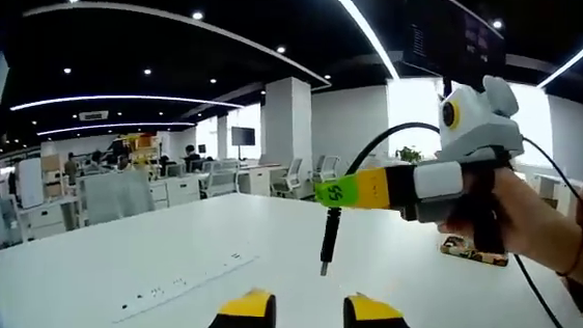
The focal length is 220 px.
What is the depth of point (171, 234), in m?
0.496
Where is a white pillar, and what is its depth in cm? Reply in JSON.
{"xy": [286, 110], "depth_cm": 407.3}
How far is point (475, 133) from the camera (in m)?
0.125
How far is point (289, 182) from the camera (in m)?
3.438
